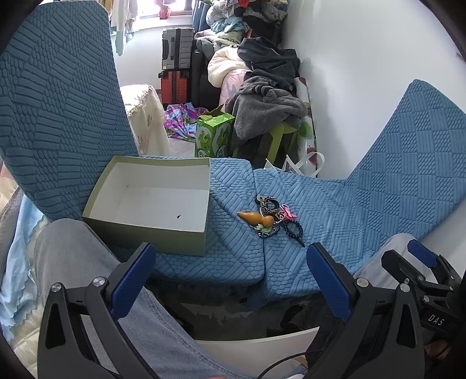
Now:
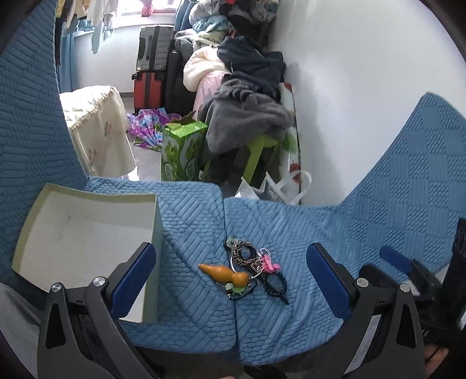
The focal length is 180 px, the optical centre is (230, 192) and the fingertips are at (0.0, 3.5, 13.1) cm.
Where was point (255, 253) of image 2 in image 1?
[278, 206]
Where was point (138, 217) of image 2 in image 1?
[193, 177]
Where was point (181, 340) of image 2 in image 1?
[222, 269]
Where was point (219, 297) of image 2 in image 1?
[252, 235]
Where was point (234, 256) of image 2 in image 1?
[262, 205]
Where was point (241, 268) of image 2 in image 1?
[268, 215]
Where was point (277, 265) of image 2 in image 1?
[295, 215]
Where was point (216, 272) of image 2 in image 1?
[250, 216]
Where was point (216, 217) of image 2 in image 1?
[248, 182]
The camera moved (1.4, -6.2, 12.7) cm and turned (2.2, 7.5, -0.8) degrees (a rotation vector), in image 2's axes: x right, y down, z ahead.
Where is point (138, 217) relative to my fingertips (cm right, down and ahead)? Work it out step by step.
Same point in image 1: (193, 177)
Lens distortion: too large to triangulate
Depth ≈ 27.2 cm
Right of the camera ≈ -15.5 cm
Down from the camera ≈ 4.2 cm
From the fingertips = (right, down, depth) - fingertips = (-15.5, 4.2, 27.2) - (0.0, 3.5, 13.1) = (-15.5, 0.7, 14.1) cm
Between the fingers? no
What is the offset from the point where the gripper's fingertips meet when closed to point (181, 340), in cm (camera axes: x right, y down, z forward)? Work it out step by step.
Same point in image 1: (222, 269)
Lens distortion: too large to triangulate
Depth ≈ 19.6 cm
Right of the camera ≈ -7.6 cm
Down from the camera ≈ 22.7 cm
From the fingertips = (right, down, depth) - fingertips = (-7.6, 22.7, 19.6) - (0.0, 3.5, 13.1) = (-7.6, 19.2, 6.5) cm
Between the fingers? no
